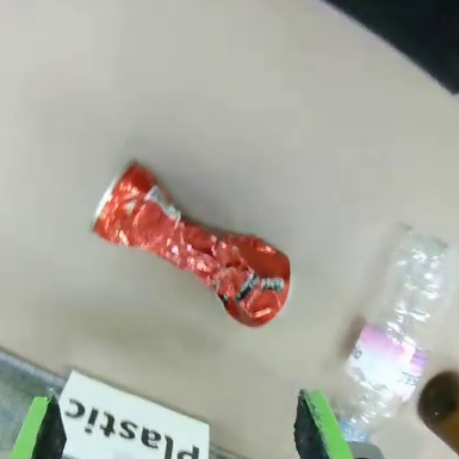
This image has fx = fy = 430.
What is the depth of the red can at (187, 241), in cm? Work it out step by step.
Real size ≈ 12.0 cm
Opposite edges: (106, 192), (285, 301)
Size in pixels = √((285 − 106)² + (301 − 192)²) = 210 px
Distance = focal length × real size / size in pixels = 430 × 12.0 / 210 = 24.6 cm
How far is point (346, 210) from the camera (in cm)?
28.6
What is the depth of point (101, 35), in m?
0.259
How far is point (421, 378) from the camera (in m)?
0.313
